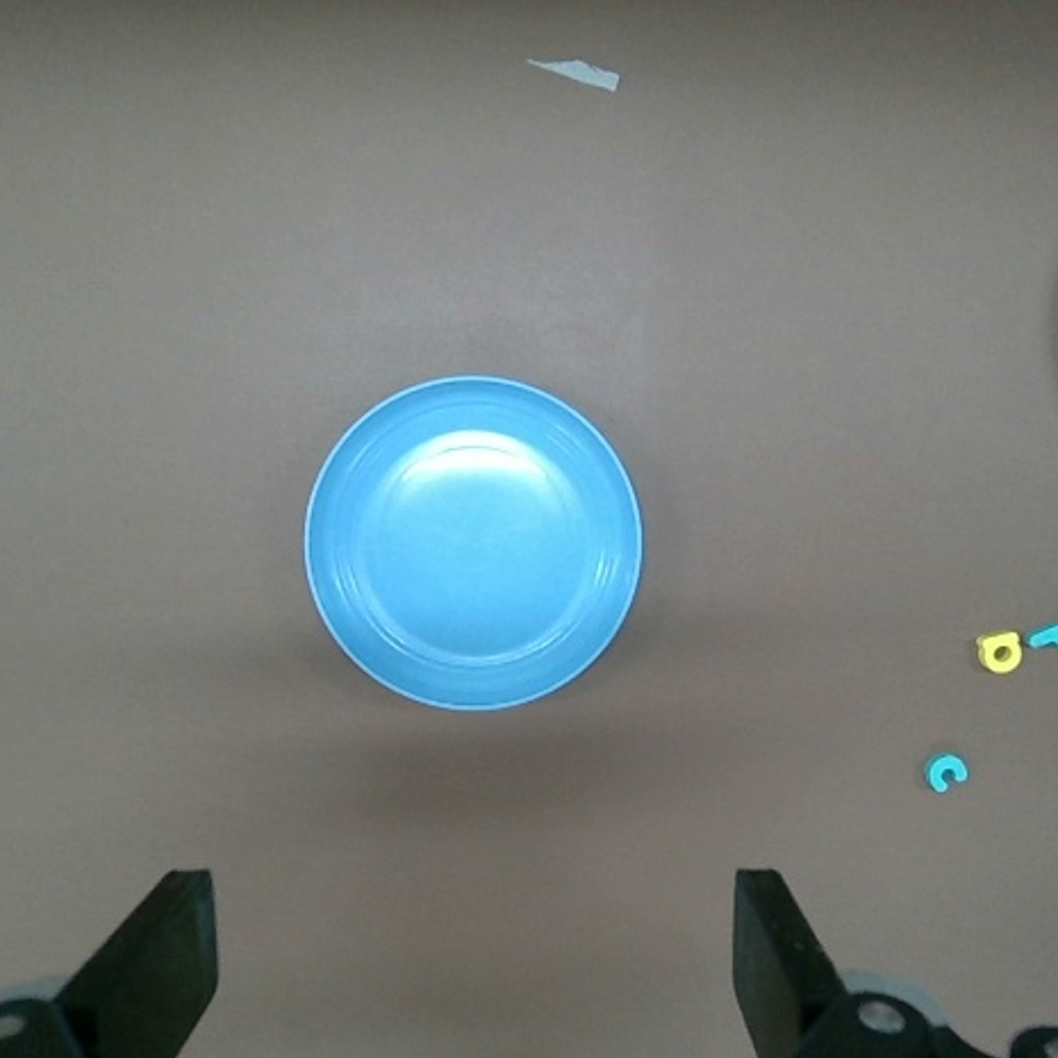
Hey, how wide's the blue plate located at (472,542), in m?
0.198
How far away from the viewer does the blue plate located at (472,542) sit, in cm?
53.7
